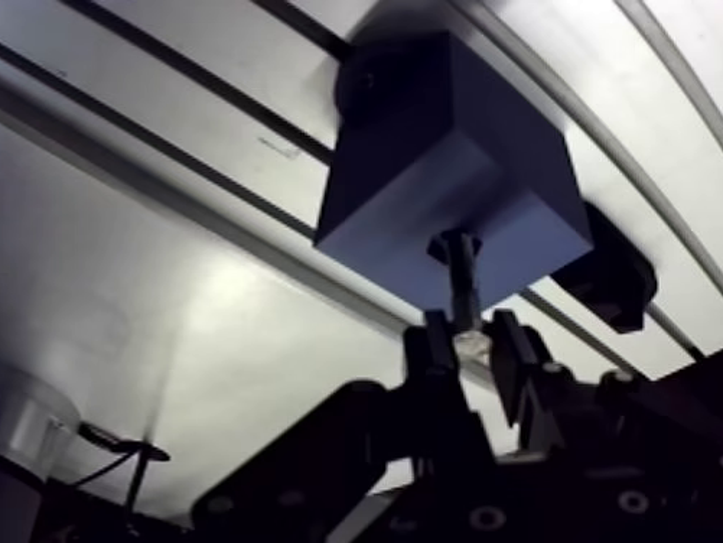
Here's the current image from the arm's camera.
(1) Let me know the depth of the surface at (x=195, y=441). In cm, please.
Solution: 54.2 centimetres.
(2) What's the camera depth reading for the surface at (x=632, y=468) (cm)?
Solution: 8.8 centimetres.
(3) The surface at (x=293, y=244) — depth (cm)?
Solution: 31.5 centimetres.
(4) What distance is there between the surface at (x=293, y=244) and the surface at (x=195, y=441) (cm)?
Solution: 32.7 centimetres.
(5) What depth does the camera see the surface at (x=168, y=140) at (cm)?
Solution: 27.0 centimetres.
(6) Estimate how far from the lens the surface at (x=88, y=230) is. In cm, please.
Solution: 29.9 centimetres.
(7) Report the point-to-point distance between the surface at (x=88, y=230) and the surface at (x=80, y=139). In cm, please.
Solution: 6.1 centimetres.
